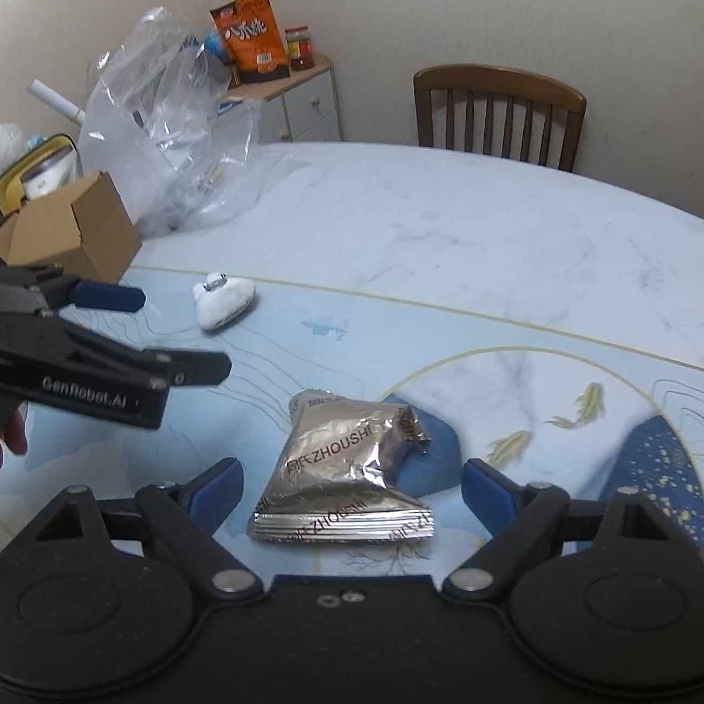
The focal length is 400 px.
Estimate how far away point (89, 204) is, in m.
0.304
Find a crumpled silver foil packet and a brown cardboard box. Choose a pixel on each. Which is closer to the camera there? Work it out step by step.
Crumpled silver foil packet: at (347, 477), depth ≈ 18.2 cm
Brown cardboard box: at (71, 233), depth ≈ 30.3 cm
Comparison: 18.2 < 30.3
Closer to the camera: crumpled silver foil packet
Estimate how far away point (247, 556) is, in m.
0.198
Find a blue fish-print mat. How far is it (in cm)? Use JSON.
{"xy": [526, 379], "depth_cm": 25.0}
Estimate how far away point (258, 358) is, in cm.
28.4
